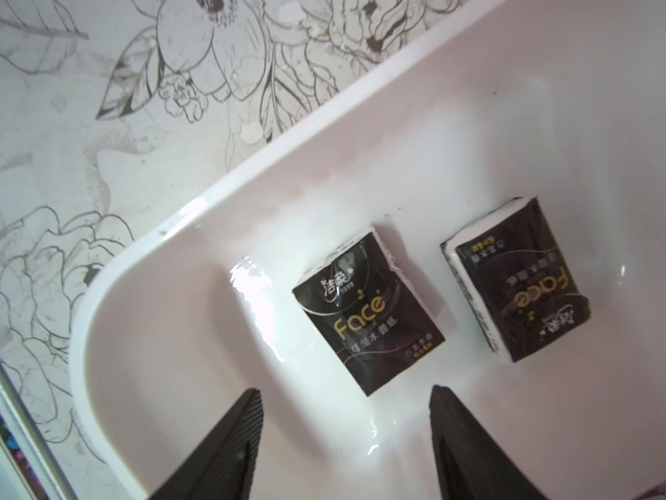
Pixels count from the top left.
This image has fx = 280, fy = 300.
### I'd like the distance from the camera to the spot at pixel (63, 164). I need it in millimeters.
154 mm.

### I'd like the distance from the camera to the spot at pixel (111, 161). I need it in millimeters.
153 mm.

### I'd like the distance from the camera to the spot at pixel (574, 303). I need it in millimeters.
128 mm.

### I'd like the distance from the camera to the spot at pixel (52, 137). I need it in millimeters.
152 mm.

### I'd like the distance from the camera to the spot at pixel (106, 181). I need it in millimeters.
154 mm.

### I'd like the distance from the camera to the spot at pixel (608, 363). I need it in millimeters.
159 mm.

